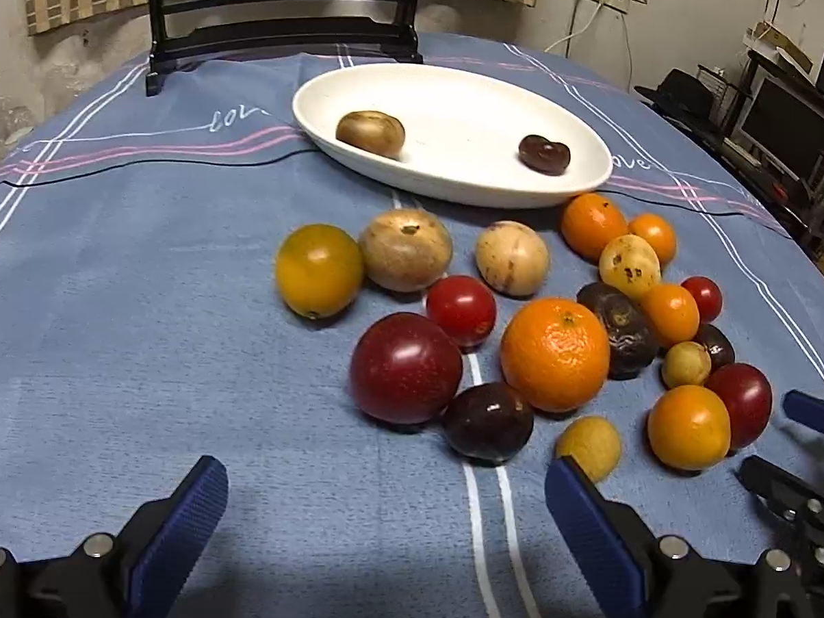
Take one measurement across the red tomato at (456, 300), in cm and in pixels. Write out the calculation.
Physical size ≈ 3.0 cm
Edge pixels: (436, 282), (490, 332)
Size in pixels = √((490 − 436)² + (332 − 282)²) = 74 px
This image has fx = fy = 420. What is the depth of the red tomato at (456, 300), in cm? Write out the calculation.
Depth = focal length × physical size ÷ size in pixels = 420 × 3.0 ÷ 74 = 17.0 cm
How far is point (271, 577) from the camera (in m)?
0.113
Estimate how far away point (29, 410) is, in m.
0.134
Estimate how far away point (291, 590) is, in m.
0.111
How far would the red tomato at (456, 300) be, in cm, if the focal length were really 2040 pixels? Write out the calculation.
Depth = focal length × physical size ÷ size in pixels = 2040 × 3.0 ÷ 74 = 82.7 cm
